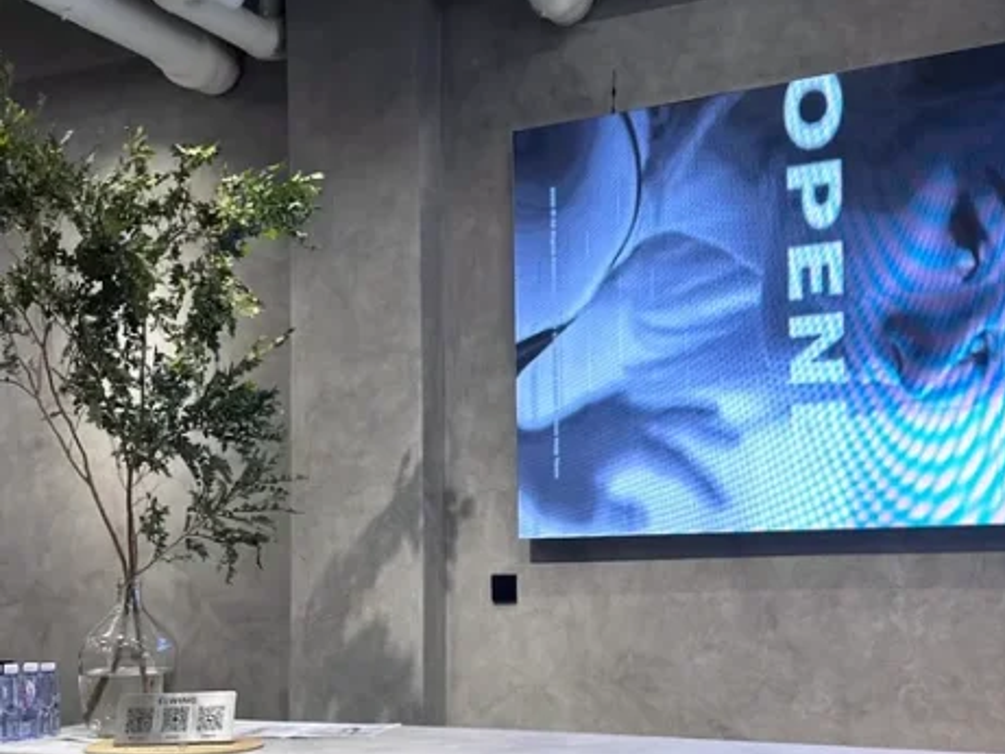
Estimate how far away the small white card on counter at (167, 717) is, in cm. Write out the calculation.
Edges: (117, 720), (235, 716)
Real size ≈ 25.3 cm
Apparent size = √((235 − 117)² + (720 − 716)²) = 118 px
Focal length ≈ 1490 px
Distance = focal length × real size / apparent size = 1490 × 25.3 / 118 = 319.5 cm
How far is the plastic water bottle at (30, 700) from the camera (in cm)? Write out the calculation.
Edges: (29, 661), (28, 739)
Real size ≈ 18.3 cm
Apparent size = √((29 − 28)² + (739 − 661)²) = 78 px
Distance = focal length × real size / apparent size = 1490 × 18.3 / 78 = 349.6 cm
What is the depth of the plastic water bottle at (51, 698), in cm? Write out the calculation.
Edges: (50, 661), (49, 735)
Real size ≈ 17.9 cm
Apparent size = √((50 − 49)² + (735 − 661)²) = 74 px
Distance = focal length × real size / apparent size = 1490 × 17.9 / 74 = 360.4 cm
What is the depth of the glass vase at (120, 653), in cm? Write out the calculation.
Edges: (81, 713), (171, 637)
Real size ≈ 27.6 cm
Apparent size = √((171 − 81)² + (713 − 637)²) = 118 px
Distance = focal length × real size / apparent size = 1490 × 27.6 / 118 = 348.5 cm
